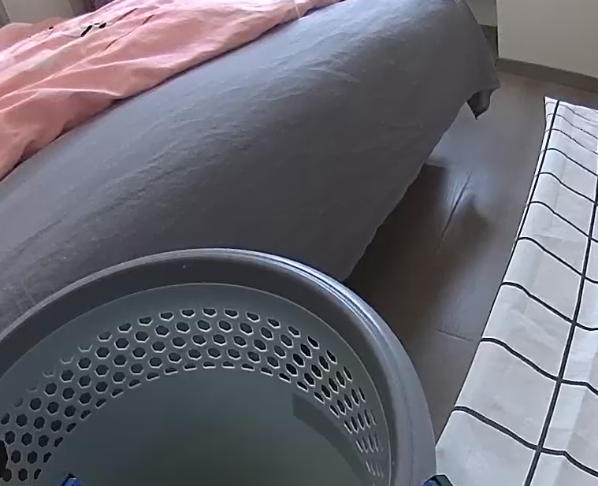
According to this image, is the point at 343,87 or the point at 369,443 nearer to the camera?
the point at 369,443

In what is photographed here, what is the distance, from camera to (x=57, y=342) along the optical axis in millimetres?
274

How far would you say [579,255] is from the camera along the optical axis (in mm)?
255

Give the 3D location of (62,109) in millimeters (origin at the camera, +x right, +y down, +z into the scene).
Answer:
(-226, -144, 429)

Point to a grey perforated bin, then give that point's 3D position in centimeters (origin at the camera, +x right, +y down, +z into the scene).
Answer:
(403, 376), at (4.2, 5.1, 18.4)

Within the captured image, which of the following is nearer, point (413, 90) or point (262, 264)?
point (262, 264)

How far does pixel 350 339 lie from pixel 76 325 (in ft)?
0.57

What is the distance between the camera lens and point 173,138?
0.41 metres

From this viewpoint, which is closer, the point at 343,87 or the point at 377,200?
the point at 343,87

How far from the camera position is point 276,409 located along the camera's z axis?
0.32m

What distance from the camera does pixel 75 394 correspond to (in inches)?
11.40

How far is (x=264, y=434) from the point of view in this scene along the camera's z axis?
13.47 inches

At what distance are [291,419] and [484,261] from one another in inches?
30.12

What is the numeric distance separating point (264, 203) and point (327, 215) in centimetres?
12.0

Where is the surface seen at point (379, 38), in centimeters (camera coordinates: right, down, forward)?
(11.9, -30.1, 65.5)

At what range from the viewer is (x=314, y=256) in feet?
1.80

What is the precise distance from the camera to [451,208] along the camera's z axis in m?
1.12

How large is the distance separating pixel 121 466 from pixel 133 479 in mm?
19
